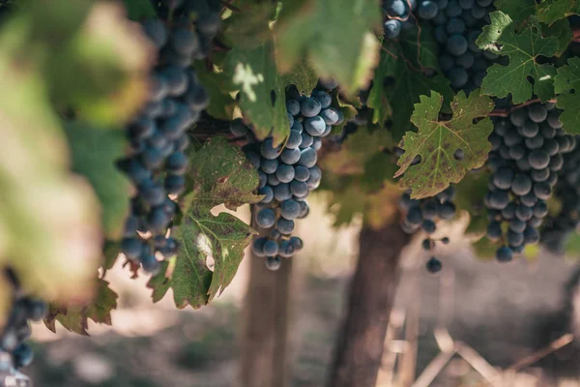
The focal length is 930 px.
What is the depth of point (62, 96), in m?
0.54
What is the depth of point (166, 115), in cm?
60.9
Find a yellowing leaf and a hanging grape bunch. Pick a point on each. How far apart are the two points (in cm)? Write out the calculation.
Yellowing leaf: pixel (210, 228), depth ≈ 74.9 cm
Hanging grape bunch: pixel (289, 169), depth ≈ 74.9 cm
Gap across the image ≈ 8.0 cm
Depth gap = 74.9 - 74.9 = 0.0 cm
Straight-line distance = √(gap across the image² + depth gap²) = √(8.0² + 0.0²) = 8.0 cm
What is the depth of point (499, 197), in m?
0.88
